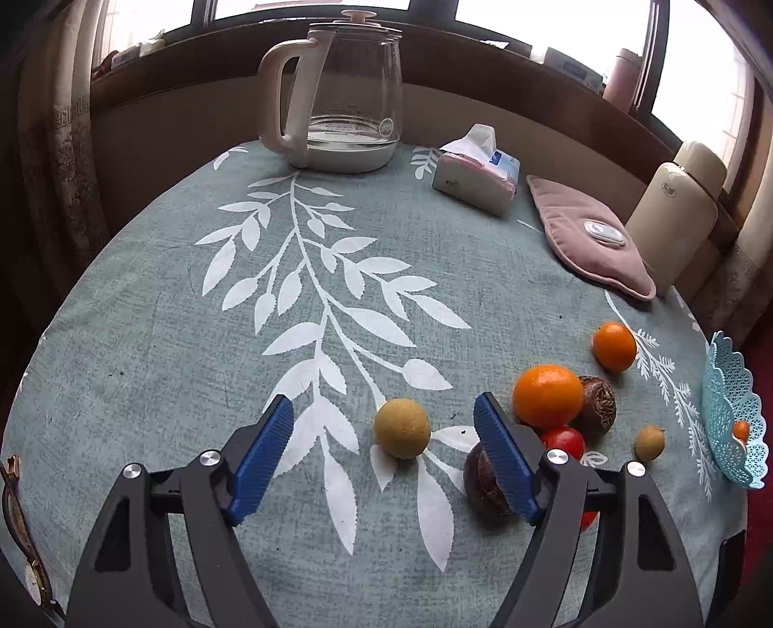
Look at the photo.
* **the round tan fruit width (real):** 26 mm
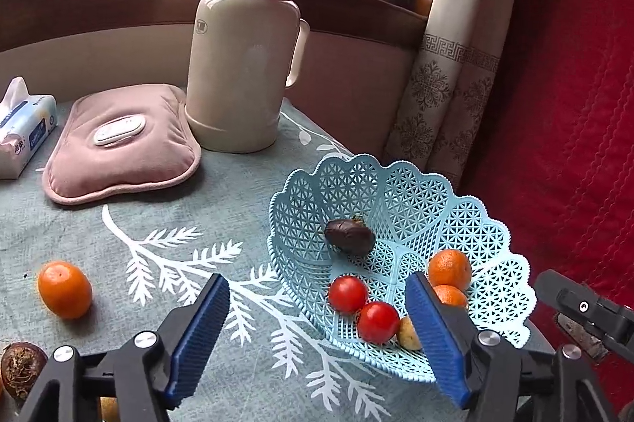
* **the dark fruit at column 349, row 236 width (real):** 41 mm
